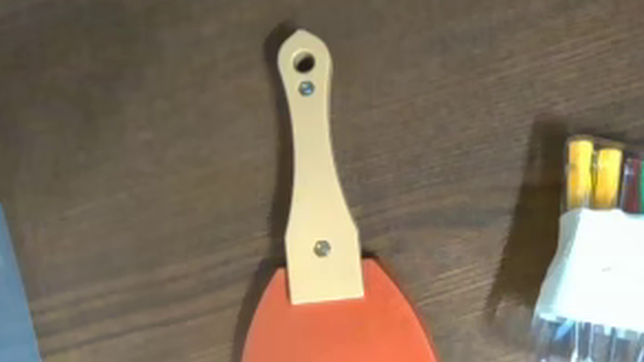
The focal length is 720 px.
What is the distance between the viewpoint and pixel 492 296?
1.110ft

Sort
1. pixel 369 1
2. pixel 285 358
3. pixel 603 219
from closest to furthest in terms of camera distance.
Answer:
pixel 603 219, pixel 285 358, pixel 369 1

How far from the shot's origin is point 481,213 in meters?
0.344

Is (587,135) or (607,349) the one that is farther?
(587,135)

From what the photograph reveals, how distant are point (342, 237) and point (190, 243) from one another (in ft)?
0.257

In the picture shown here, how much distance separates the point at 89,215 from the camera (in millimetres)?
369

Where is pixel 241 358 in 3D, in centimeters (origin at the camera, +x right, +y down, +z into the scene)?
(-3.8, 8.6, 35.0)

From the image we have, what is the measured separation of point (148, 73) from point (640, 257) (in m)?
0.253

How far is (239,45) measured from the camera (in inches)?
14.56

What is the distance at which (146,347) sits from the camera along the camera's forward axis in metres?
0.357

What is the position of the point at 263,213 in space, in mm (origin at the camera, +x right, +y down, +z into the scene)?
(-28, 16, 357)

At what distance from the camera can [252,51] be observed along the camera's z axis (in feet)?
1.209

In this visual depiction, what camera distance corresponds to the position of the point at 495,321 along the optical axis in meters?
0.337

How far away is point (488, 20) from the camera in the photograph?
355mm

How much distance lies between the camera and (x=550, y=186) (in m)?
0.341

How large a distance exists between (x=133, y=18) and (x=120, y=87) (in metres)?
0.036

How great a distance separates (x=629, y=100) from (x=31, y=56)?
0.995ft

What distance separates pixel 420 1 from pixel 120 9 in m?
0.154

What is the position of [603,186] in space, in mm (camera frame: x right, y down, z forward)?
(130, 3, 319)

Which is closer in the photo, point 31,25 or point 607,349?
point 607,349

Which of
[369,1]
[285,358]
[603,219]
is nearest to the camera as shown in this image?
[603,219]

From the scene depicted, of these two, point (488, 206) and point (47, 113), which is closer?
point (488, 206)

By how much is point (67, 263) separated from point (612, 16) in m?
0.298
